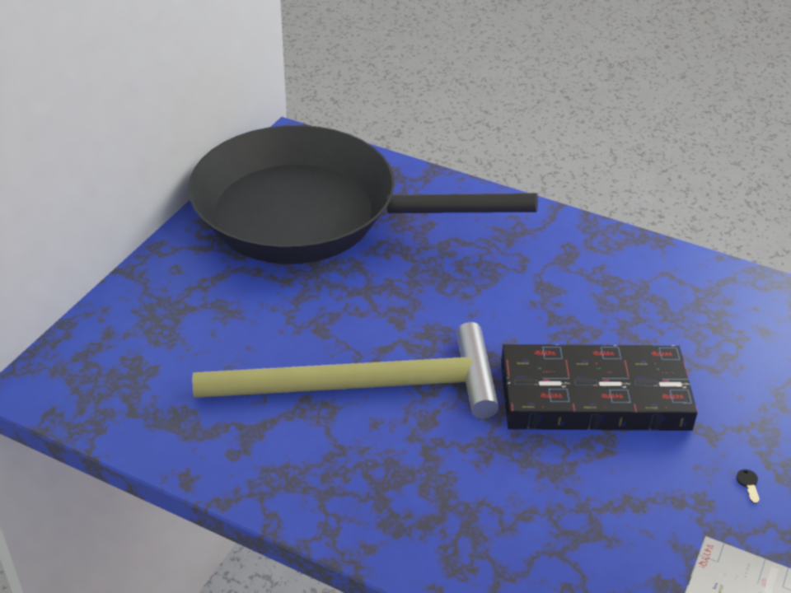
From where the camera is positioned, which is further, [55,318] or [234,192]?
[234,192]

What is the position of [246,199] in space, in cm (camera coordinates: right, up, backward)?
(-17.9, 11.6, -137.9)

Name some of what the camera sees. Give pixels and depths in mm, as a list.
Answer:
- key (748, 483): 1067 mm
- hammer (367, 375): 1137 mm

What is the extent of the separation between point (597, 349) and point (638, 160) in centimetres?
159.9

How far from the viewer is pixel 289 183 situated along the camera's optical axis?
1405 mm

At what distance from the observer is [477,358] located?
1151mm

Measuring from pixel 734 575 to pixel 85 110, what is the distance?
0.75 meters

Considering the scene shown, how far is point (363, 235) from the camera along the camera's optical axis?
1318 mm

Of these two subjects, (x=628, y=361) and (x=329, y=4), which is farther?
(x=329, y=4)

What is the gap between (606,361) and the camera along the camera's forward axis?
1149mm

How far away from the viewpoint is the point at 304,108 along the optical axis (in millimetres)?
2815

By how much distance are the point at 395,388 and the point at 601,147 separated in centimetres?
168.8

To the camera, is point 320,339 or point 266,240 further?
point 266,240

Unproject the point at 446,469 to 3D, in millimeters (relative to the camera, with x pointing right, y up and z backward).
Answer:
(48, -162, -1078)

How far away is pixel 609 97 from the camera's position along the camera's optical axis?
2876mm

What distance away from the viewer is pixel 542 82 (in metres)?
2.92

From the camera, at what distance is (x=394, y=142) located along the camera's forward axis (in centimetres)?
271.0

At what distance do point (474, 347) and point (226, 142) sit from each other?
440 mm
